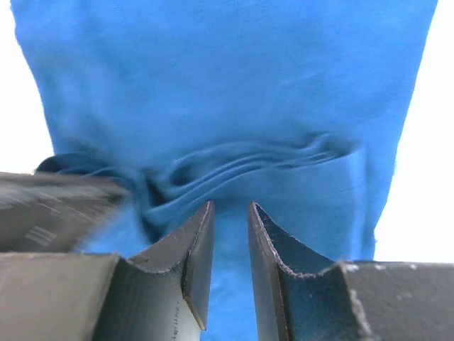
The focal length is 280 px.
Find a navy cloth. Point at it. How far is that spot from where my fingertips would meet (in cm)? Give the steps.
Where the fingertips would meet: at (230, 208), depth: about 14.9 cm
Navy cloth: at (270, 102), depth: about 15.0 cm
Ahead = object depth - fingertip depth = 15.0 - 14.9 = 0.1 cm
Right of the fingertips: about 2.2 cm
Down from the fingertips: about -5.7 cm
Total distance = sqrt(ahead^2 + right^2 + down^2) = sqrt(0.1^2 + 2.2^2 + (-5.7)^2) = 6.1 cm
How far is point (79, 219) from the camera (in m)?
0.149
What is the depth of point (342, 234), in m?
0.157
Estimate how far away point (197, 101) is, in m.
0.158
